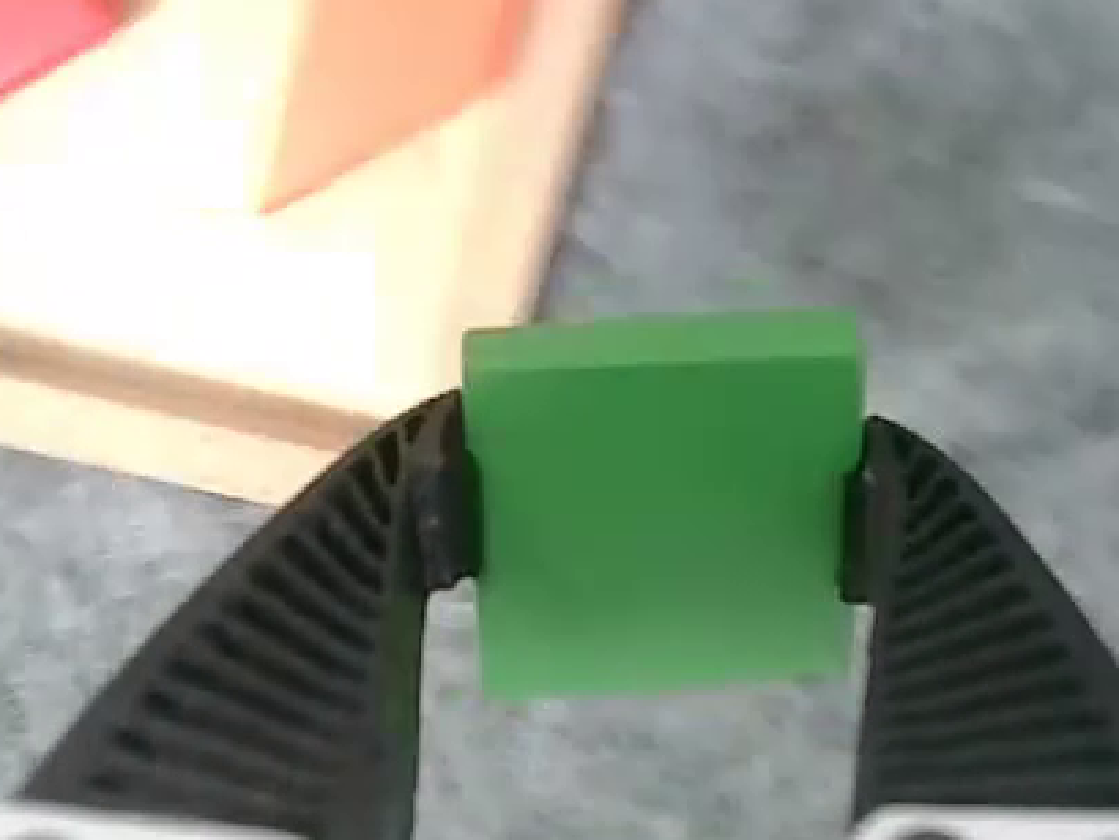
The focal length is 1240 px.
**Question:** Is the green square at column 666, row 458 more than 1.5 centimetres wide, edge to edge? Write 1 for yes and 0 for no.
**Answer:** 1

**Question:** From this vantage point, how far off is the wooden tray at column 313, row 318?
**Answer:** 17.5 centimetres or so.

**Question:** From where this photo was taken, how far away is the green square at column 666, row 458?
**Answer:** Depth: 12.4 centimetres.

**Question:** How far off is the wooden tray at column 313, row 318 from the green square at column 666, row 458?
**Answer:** It comes to 7.1 centimetres.

